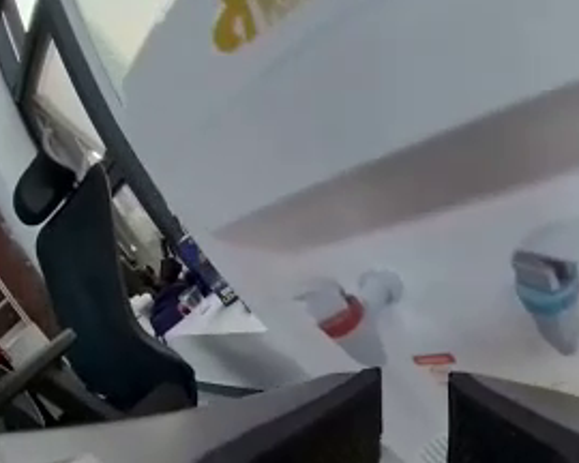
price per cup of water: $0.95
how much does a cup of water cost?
$0.95
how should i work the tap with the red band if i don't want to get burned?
gently, it may run hot
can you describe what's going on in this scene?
the camera is tilted and looking closely at a white water dispenser with a red-banded tap and a blue-banded tap, with dark gripper fingers at the bottom. off to the left there's a black office chair, a white desk with some clutter on it, and big windows with dark frames.
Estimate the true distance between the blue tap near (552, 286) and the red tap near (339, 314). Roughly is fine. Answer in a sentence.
A string stretched from the blue tap near (552, 286) to the red tap near (339, 314) would measure 107mm.
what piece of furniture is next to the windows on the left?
a black office chair with a headrest
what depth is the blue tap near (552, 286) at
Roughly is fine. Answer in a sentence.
The picture puts the blue tap near (552, 286) at a depth of 85mm.
